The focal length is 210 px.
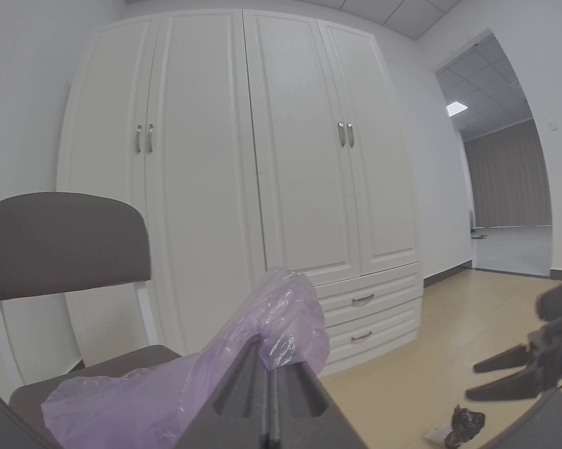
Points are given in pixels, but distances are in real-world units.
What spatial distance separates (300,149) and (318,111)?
202 mm

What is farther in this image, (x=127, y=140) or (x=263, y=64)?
(x=263, y=64)

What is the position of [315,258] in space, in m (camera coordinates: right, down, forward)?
(0.133, 0.131, 0.779)

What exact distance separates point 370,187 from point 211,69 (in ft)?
2.717

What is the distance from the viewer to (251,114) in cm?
73.3

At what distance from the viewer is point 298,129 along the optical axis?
0.779 meters

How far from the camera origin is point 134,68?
2.007 feet

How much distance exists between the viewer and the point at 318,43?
2.732 feet

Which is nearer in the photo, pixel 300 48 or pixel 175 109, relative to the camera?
pixel 175 109

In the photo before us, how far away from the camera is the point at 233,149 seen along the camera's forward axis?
711 mm

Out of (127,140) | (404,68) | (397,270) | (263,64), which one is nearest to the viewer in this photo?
(127,140)

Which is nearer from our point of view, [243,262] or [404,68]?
[243,262]

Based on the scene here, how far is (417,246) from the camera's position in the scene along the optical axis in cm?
92.5

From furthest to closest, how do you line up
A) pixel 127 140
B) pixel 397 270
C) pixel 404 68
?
pixel 404 68 → pixel 397 270 → pixel 127 140

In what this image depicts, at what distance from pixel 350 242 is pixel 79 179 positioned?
1084mm

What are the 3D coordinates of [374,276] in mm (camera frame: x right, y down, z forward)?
(408, 222, 840)

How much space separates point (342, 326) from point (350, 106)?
968mm

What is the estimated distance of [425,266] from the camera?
165.4 centimetres

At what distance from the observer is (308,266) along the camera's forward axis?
2.526 ft

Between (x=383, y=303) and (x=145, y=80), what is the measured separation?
54.55 inches

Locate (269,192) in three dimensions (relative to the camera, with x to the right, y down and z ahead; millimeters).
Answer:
(-43, -114, 739)

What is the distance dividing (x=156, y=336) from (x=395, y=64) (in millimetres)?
2823

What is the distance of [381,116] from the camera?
89.9 cm
